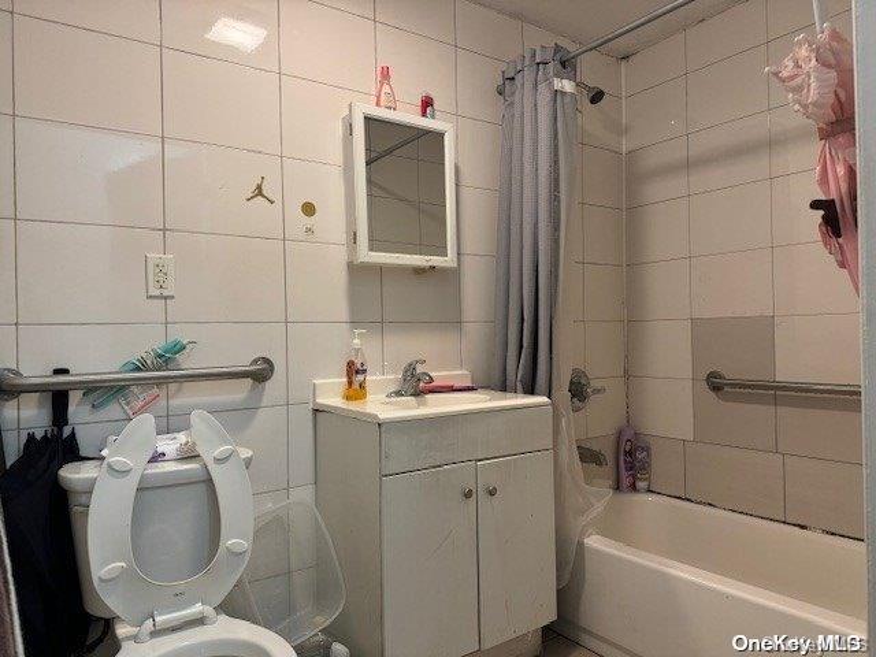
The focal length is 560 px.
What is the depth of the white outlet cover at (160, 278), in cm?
148.9
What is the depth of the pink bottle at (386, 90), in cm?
181.2
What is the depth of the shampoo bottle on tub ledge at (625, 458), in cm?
243.0
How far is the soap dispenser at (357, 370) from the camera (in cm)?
173.8
